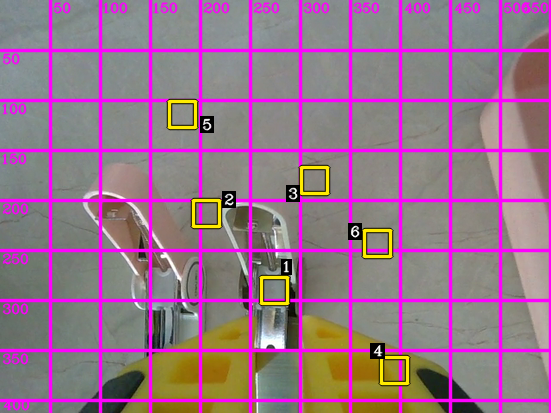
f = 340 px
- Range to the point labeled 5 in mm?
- 188 millimetres
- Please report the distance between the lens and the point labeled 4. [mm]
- 63 millimetres
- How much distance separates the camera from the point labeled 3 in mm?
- 172 millimetres
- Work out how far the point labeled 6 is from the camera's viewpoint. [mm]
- 163 millimetres
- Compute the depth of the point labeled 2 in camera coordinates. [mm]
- 180 millimetres
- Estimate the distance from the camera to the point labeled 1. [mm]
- 147 millimetres
